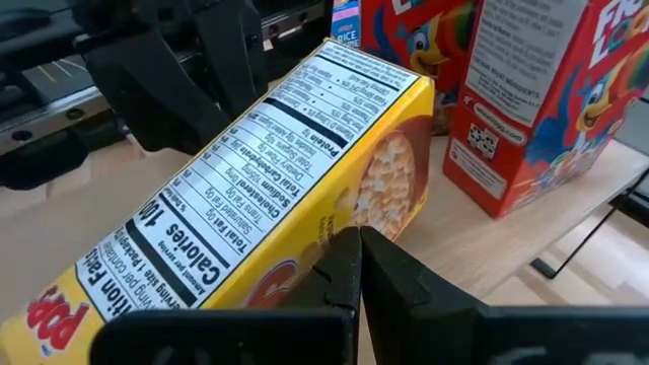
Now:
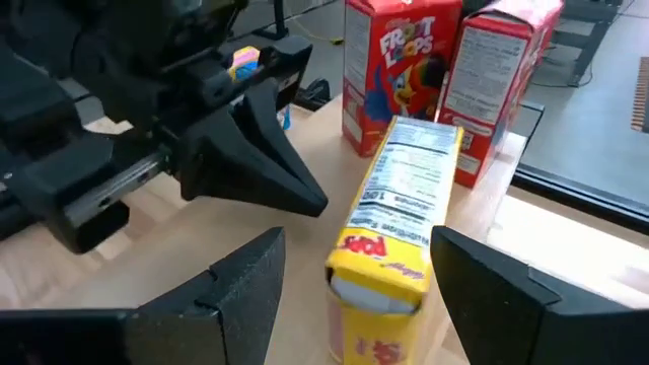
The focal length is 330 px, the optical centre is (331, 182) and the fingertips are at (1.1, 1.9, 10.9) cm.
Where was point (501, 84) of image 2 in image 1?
[545, 56]
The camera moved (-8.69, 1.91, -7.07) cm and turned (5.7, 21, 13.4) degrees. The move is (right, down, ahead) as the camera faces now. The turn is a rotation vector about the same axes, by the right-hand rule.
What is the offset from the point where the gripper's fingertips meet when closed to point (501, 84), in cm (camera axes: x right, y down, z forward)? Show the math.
In image 1: (545, 56)
Lens distortion: small
Corrected for the turn = (545, 56) rotated by (-5.7, -21, -13.4) degrees = (373, 80)
Disparity in x = 373 - 501 = -128 px
Pixels from centre = 373 - 331 = 42 px
Depth = (focal length * move right - pixels from centre * move ahead) / disparity = (330 * (-8.69) - 42 * (-7.07)) / (-128) = (-2867.7 - (-296.94)) / (-128) = -2570.76 / (-128) = 20.1 cm
Right of the camera = (x - centre x) * depth / focal length = (501 - 331) * 20.1 / 330 = 10.4 cm
Down from the camera = (y - centre y) * depth / focal length = (84 - 182) * 20.1 / 330 = -6.0 cm
From the fingertips = (right, down, depth) - fingertips = (10.4, -6.0, 20.1) - (1.1, 1.9, 10.9) = (9.3, -7.9, 9.2) cm
Between the fingers? no
